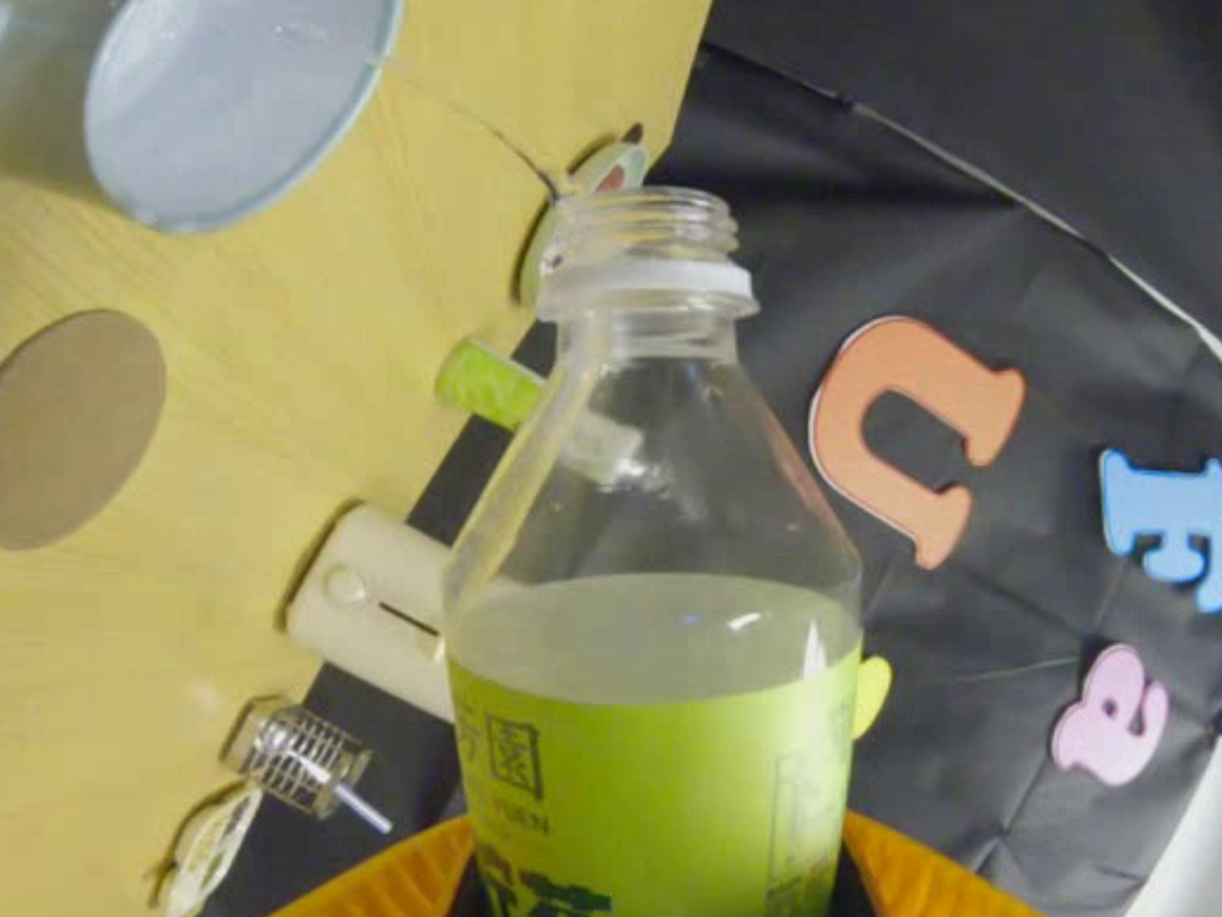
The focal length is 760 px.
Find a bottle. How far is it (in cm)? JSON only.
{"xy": [655, 570], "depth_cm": 9.2}
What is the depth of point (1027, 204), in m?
1.04
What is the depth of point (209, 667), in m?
0.54
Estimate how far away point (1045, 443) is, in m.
1.01
